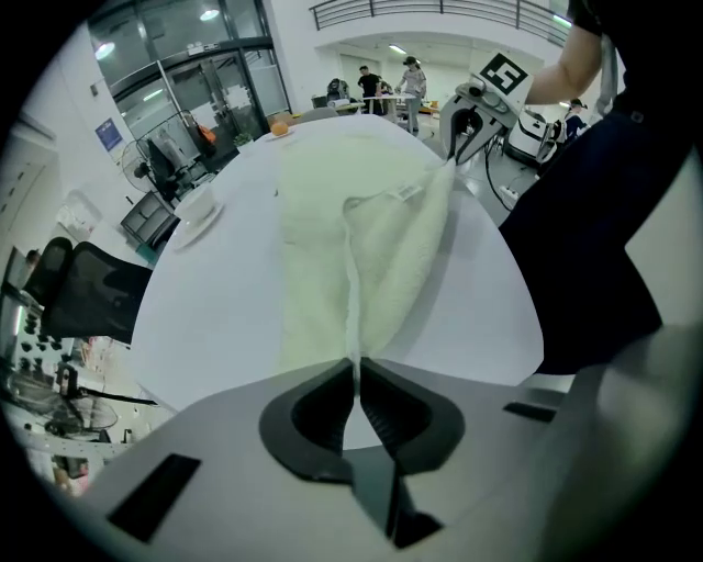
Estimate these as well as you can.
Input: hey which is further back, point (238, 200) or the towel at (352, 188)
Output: point (238, 200)
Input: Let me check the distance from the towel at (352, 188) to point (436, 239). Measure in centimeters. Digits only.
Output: 16
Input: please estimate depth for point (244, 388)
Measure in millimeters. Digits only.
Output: 123
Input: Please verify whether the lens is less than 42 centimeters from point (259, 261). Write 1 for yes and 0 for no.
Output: 1
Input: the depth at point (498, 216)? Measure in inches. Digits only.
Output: 52
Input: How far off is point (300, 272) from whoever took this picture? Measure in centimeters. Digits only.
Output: 17
